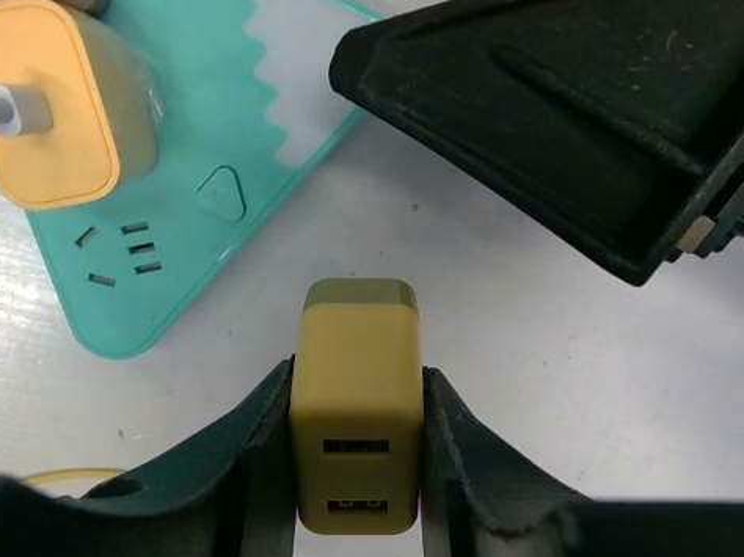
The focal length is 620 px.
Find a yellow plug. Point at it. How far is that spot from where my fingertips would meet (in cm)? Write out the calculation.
Where the fingertips would meet: pixel (365, 378), depth ≈ 14.9 cm
Yellow plug: pixel (355, 418), depth ≈ 11.5 cm
Forward = object depth - fingertip depth = 11.5 - 14.9 = -3.4 cm
Right of the fingertips ≈ -0.1 cm
Down from the fingertips ≈ 0.3 cm
Straight-line distance = √(forward² + right² + down²) = √((-3.4)² + (-0.1)² + 0.3²) = 3.4 cm
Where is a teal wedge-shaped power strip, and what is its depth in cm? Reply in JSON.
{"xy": [233, 30], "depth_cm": 17.0}
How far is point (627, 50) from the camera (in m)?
0.12
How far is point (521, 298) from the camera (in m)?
0.28
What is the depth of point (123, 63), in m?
0.15
